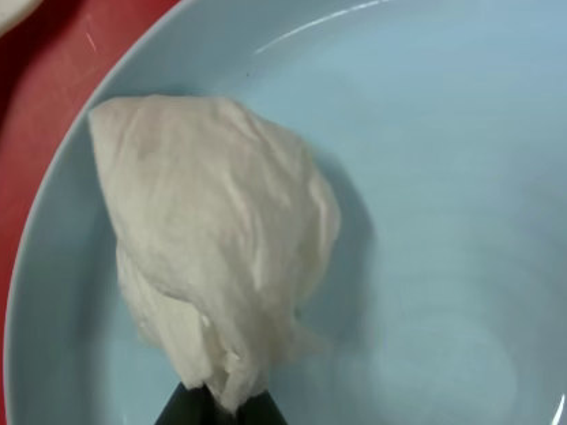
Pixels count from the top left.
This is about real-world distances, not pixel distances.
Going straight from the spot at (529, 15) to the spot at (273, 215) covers 2.5 inches.
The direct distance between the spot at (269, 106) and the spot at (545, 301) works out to 2.7 inches.
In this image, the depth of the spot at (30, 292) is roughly 3.5 inches.
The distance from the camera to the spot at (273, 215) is 3.0 inches.
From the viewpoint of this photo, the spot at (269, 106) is 3.8 inches away.
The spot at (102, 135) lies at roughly 3.0 inches from the camera.
